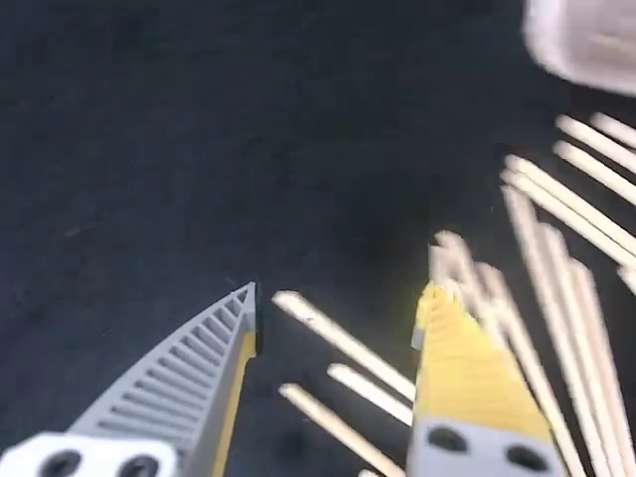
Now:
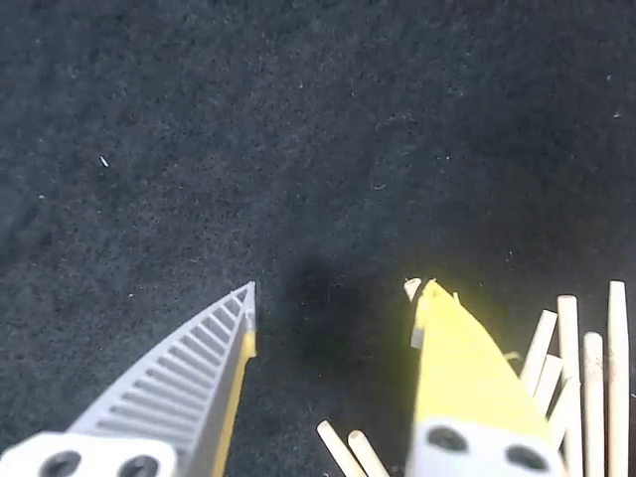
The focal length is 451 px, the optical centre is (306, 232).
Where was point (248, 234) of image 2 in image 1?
[192, 260]
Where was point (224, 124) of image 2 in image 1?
[149, 185]
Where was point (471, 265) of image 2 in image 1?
[368, 234]
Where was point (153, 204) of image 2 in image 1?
[116, 259]
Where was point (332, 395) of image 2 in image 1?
[292, 362]
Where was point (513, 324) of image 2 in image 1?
[415, 270]
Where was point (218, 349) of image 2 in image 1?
on the gripper
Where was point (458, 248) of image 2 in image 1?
[354, 225]
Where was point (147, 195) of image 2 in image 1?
[110, 253]
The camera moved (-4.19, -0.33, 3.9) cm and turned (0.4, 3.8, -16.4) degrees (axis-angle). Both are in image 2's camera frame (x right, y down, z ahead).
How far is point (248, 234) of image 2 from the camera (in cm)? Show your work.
Same point in image 1: (192, 260)
Lens distortion: small
Corrected for the turn = (192, 260) rotated by (-0.4, -3.8, 16.4) degrees = (156, 225)
Parallax in x = 156 - 248 = -92 px
Pixels from centre = 156 - 306 = -150 px
Depth = (focal length * move right - pixels from centre * move ahead) / parallax = (451 * (-4.19) - (-150) * 3.9) / (-92) = (-1889.69 - (-585)) / (-92) = -1304.69 / (-92) = 14.2 cm
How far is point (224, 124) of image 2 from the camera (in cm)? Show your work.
Same point in image 1: (149, 185)
Lens distortion: small
Corrected for the turn = (149, 185) rotated by (-0.4, -3.8, 16.4) degrees = (135, 139)
Parallax in x = 135 - 224 = -89 px
Pixels from centre = 135 - 306 = -171 px
Depth = (focal length * move right - pixels from centre * move ahead) / parallax = (451 * (-4.19) - (-171) * 3.9) / (-89) = (-1889.69 - (-666.9)) / (-89) = -1222.79 / (-89) = 13.7 cm
